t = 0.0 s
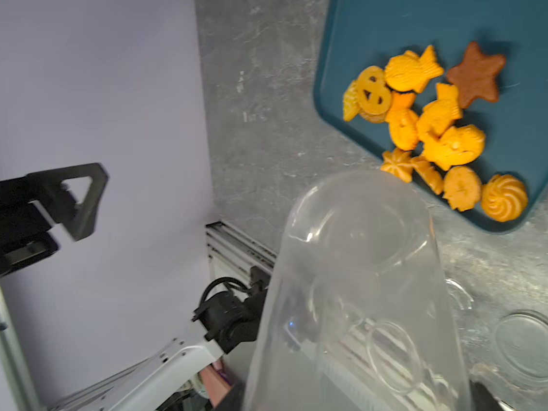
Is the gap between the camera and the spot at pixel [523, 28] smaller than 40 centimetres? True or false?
true
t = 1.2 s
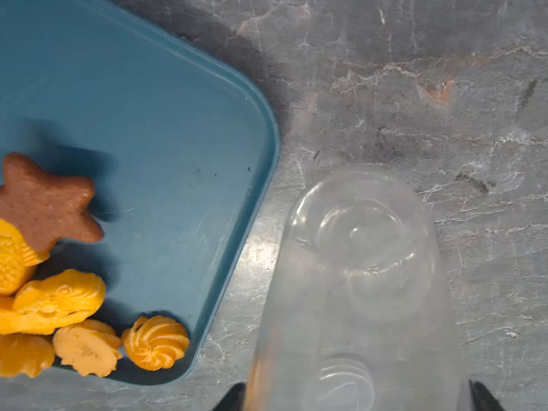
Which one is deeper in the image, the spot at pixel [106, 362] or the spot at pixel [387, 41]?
the spot at pixel [106, 362]
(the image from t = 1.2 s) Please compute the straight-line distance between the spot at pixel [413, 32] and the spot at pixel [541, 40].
approximately 7.3 centimetres
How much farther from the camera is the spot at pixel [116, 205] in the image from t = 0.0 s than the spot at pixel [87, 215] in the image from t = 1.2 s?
53.6 centimetres
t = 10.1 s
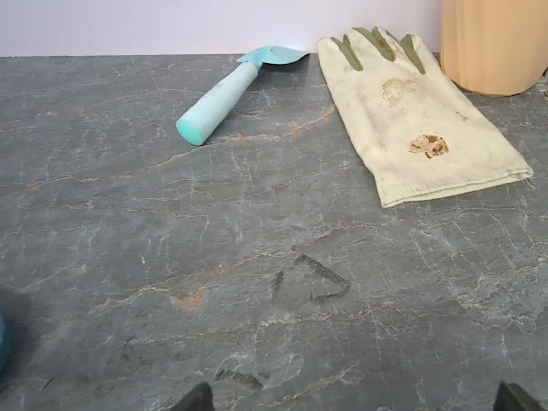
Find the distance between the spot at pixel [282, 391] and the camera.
approximately 17.4 centimetres
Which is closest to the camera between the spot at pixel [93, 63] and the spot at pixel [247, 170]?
the spot at pixel [247, 170]
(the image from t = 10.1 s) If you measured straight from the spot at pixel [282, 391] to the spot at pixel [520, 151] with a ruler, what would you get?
approximately 26.4 centimetres
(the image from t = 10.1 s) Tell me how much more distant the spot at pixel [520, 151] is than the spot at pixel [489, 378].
approximately 9.8 centimetres
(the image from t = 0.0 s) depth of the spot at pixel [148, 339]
approximately 87.2 centimetres
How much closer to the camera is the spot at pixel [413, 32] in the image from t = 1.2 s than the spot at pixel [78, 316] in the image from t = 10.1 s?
7.0 centimetres
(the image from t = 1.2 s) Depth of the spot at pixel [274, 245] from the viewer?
approximately 21.9 centimetres
